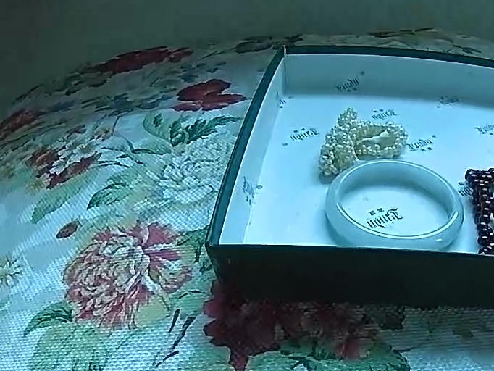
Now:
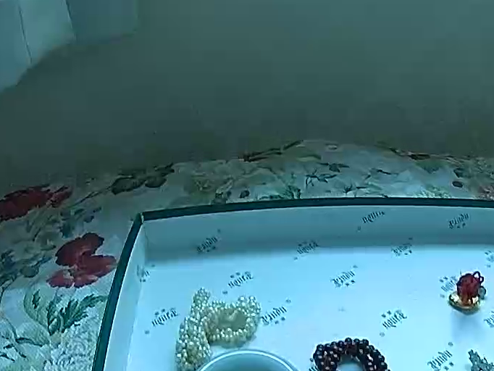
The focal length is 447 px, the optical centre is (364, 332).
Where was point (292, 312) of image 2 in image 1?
[438, 145]
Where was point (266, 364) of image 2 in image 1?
[416, 178]
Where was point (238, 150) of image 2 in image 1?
[368, 30]
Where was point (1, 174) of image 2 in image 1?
[114, 38]
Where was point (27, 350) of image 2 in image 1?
[145, 158]
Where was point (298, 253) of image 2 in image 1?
[441, 103]
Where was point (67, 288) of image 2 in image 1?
[193, 111]
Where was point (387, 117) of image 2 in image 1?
out of view
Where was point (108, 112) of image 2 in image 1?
out of view
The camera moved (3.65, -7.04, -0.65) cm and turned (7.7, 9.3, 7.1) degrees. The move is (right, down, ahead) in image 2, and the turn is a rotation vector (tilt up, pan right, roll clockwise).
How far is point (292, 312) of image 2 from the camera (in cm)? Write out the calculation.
In image 1: (438, 145)
Lens distortion: too large to triangulate
Estimated depth ≈ 28.4 cm
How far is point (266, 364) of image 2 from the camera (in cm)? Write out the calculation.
In image 1: (416, 178)
Lens distortion: too large to triangulate
Estimated depth ≈ 24.6 cm
